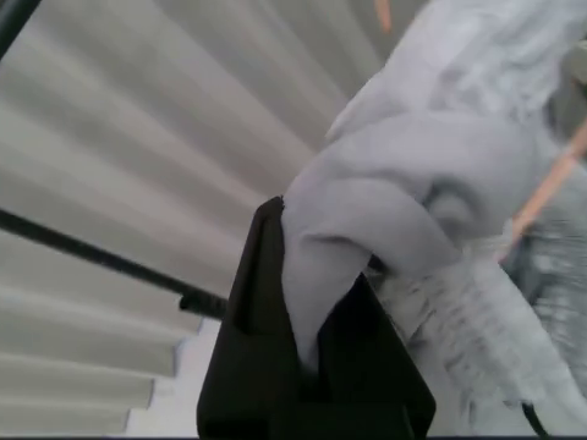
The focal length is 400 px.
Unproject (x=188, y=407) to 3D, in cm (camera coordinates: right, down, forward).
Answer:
(-38.3, 68.6, 140.4)

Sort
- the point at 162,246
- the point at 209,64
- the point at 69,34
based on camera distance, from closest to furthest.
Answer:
the point at 69,34
the point at 209,64
the point at 162,246

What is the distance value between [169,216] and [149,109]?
1.181 feet

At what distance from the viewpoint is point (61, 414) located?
50.40 inches

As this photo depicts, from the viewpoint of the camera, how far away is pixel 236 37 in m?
1.044

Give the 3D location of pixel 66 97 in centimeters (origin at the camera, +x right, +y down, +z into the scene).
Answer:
(-53.7, -29.2, 88.1)

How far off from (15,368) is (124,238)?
0.506 m

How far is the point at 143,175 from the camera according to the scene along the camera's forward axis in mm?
1100

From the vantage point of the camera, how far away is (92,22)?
829 mm

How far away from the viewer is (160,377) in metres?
1.457

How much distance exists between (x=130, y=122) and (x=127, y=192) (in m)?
0.210

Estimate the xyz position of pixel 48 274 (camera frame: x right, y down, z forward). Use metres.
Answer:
(-0.700, 0.156, 1.058)

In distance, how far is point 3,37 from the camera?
0.310 meters

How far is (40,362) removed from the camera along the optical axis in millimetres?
1134

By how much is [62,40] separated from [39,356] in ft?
2.963

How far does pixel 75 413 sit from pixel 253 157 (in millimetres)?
1100

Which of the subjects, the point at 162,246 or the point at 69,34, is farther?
the point at 162,246

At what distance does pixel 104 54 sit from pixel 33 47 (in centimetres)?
14.8

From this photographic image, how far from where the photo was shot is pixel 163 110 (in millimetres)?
1028

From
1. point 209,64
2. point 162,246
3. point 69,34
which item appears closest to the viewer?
point 69,34

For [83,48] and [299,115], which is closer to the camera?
[83,48]

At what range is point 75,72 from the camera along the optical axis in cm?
85.7

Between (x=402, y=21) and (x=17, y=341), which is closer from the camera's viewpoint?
(x=17, y=341)
